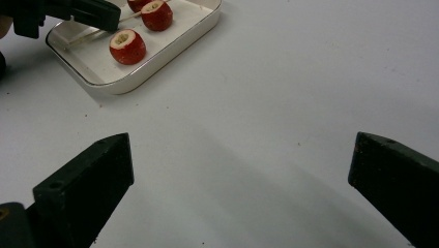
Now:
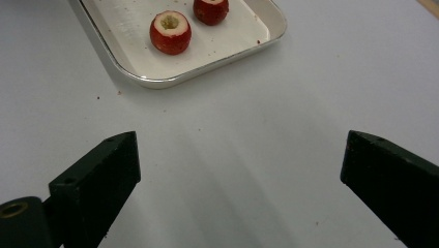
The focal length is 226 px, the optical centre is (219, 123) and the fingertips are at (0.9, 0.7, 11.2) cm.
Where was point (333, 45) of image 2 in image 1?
out of view
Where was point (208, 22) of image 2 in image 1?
[158, 28]
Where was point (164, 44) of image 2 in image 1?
[122, 57]
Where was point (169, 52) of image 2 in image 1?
[130, 61]
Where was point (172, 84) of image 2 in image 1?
[138, 83]
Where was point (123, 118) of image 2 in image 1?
[107, 123]
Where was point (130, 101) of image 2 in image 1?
[110, 109]
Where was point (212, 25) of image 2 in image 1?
[164, 29]
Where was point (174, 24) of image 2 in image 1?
[125, 38]
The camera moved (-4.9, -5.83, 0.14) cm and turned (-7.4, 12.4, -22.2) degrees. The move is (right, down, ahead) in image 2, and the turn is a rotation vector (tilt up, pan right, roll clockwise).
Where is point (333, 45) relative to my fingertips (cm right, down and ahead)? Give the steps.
Match in image 1: out of view, so can't triangulate
Estimated depth ≈ 22.7 cm
Right of the camera ≈ 11.6 cm
Down from the camera ≈ -7.9 cm
From the fingertips = (right, down, depth) - fingertips = (11.6, -7.9, 22.7) - (0.9, 0.7, 11.2) = (10.7, -8.6, 11.5) cm
Between the fingers? no
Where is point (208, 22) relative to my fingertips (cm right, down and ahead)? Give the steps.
Match in image 1: (158, 28)
Lens distortion: small
With the camera's turn undone = (158, 28) rotated by (7.4, -12.4, 22.2) degrees = (150, -45)
Disparity in y = -45 - 22 = -67 px
Pixels from centre = -45 - 123 = -168 px
Depth = (focal length · move down - pixels from centre · move ahead) / disparity = (226 · (-5.83) - (-168) · 0.14) / (-67) = (-1317.58 - (-23.52)) / (-67) = -1294.06 / (-67) = 19.3 cm
Right of the camera = (x - centre x) · depth / focal length = (208 - 219) · 19.3 / 226 = -0.9 cm
Down from the camera = (y - centre y) · depth / focal length = (22 - 123) · 19.3 / 226 = -8.6 cm
From the fingertips = (right, down, depth) - fingertips = (-0.9, -8.6, 19.3) - (0.9, 0.7, 11.2) = (-1.8, -9.3, 8.1) cm
Between the fingers? no
